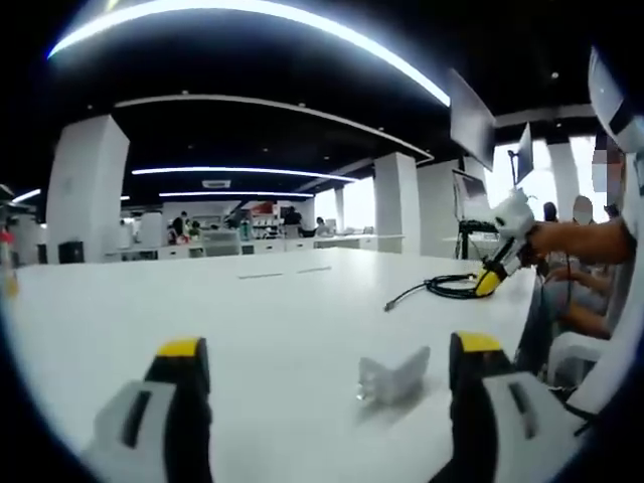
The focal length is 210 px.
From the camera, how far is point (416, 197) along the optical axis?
4575 millimetres

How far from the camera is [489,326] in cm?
19.3

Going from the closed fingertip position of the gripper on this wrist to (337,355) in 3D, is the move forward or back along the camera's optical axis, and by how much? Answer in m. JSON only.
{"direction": "forward", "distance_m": 0.067}

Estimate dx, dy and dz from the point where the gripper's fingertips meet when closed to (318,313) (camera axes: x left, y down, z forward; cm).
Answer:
(0.8, 6.0, 18.7)

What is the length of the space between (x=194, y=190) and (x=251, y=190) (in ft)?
5.488

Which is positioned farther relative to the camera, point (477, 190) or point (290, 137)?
point (290, 137)

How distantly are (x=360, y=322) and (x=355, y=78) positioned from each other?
2.887 m

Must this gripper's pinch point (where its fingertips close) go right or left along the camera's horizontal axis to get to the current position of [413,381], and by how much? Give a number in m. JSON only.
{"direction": "right", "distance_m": 0.066}

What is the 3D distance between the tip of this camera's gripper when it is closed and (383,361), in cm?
4.6

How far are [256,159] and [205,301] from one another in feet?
15.623

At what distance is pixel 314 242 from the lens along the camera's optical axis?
10.290 feet

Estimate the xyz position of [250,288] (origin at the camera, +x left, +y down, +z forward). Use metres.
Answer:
(0.175, 0.110, 0.462)

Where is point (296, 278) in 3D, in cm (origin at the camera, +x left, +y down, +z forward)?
(8.0, 10.2, 57.2)

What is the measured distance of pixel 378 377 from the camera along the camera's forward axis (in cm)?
10.4

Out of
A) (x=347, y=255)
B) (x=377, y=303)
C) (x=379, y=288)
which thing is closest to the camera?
(x=377, y=303)

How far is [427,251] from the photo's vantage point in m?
4.817

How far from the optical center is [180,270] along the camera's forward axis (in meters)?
0.662

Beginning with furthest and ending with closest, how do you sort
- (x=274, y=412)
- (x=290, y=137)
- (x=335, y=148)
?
(x=335, y=148) > (x=290, y=137) > (x=274, y=412)

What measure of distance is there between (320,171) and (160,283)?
563.8 centimetres

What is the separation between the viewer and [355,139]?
153.75 inches

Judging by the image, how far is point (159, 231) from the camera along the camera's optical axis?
1.894m

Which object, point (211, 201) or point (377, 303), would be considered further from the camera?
point (211, 201)

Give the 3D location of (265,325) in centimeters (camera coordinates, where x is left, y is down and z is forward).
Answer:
(8.2, 11.4, 26.3)

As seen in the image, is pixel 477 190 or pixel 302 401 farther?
pixel 477 190

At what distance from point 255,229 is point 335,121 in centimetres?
378.9

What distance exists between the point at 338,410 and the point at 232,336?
16.5cm

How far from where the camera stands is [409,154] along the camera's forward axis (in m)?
4.575
